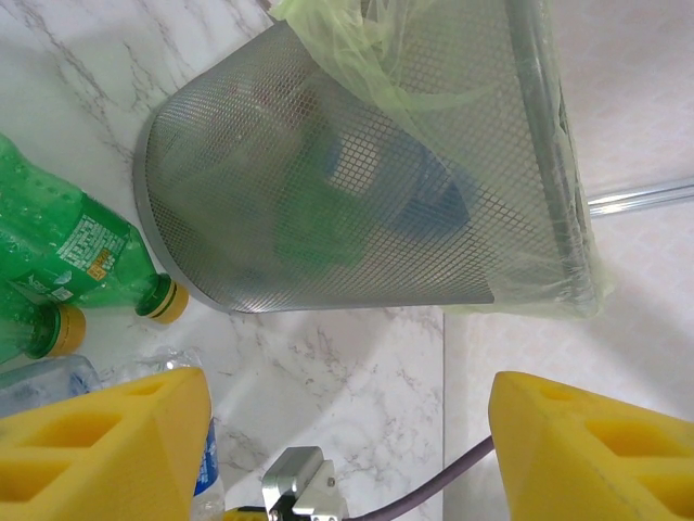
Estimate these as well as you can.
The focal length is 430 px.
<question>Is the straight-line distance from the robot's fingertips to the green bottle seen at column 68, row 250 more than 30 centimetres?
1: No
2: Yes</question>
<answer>1</answer>
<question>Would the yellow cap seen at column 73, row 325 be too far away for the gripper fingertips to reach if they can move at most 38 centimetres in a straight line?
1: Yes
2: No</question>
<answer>2</answer>
